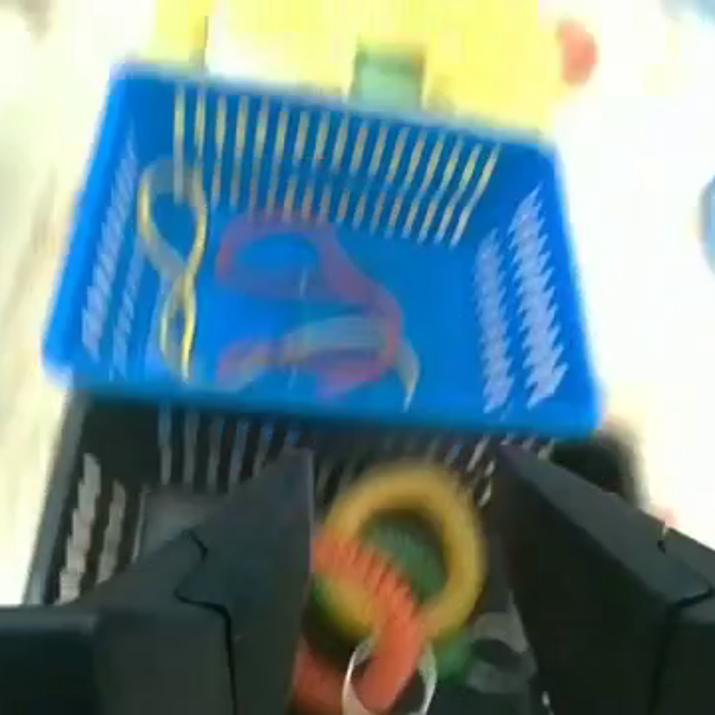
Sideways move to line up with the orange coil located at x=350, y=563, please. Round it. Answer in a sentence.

The side offset from the fingertips to the orange coil located at x=350, y=563 works out to 0.01 m to the left.

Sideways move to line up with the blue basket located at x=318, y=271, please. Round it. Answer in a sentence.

The side offset from the fingertips to the blue basket located at x=318, y=271 works out to 0.02 m to the left.

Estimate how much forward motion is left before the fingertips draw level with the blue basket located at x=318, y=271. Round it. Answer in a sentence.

Depth-wise, along the approach, the blue basket located at x=318, y=271 lies in front of the fingers by 0.15 m.

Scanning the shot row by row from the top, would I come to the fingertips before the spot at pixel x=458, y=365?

No.

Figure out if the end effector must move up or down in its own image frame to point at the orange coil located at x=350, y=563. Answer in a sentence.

Pointing the TCP at the orange coil located at x=350, y=563 means moving it in the image down.

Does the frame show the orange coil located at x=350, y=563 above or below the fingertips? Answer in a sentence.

The orange coil located at x=350, y=563 appears below the fingertips in the frame.

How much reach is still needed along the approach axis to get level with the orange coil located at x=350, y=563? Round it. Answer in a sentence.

Looking down the gripper's axis, the fingertips are behind the orange coil located at x=350, y=563 by 0.05 m.

